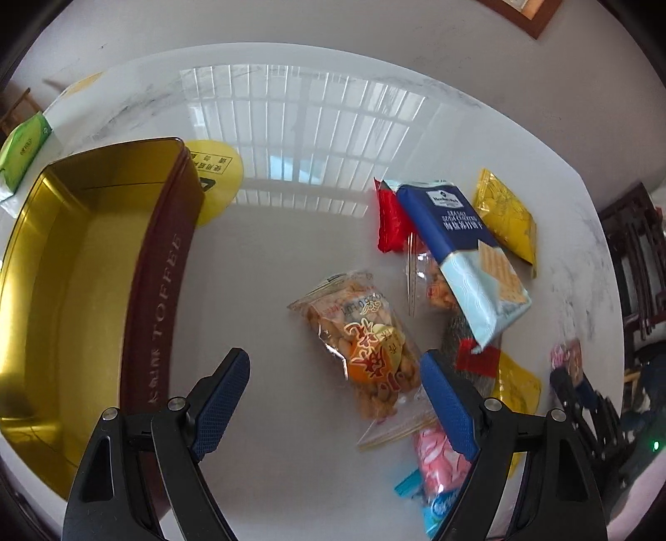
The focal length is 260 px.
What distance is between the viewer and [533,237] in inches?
7.55

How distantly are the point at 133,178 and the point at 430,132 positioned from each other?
0.291 meters

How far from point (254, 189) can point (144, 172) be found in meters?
0.090

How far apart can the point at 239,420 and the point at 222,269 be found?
0.091 m

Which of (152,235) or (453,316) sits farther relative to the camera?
(453,316)

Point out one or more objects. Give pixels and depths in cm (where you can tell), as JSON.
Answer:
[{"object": "clear nut bag", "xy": [366, 346]}, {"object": "open gold-lined tin", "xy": [156, 300], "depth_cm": 10.7}]

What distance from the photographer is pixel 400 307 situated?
0.161 metres

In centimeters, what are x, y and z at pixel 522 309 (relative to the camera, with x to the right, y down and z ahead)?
(10.6, 1.6, 11.5)

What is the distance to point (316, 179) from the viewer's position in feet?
0.597

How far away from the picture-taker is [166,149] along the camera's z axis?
0.394ft

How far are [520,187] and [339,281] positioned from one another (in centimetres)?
27.6

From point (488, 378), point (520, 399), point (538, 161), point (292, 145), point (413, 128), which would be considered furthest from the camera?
point (538, 161)

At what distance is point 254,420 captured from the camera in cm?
12.4

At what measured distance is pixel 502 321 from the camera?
0.108 metres

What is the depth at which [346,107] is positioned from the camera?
0.729 feet

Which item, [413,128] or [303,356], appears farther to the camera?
[413,128]

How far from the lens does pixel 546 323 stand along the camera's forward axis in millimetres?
185

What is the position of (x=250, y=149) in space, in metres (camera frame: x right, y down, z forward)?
(-0.068, -0.108, 0.182)
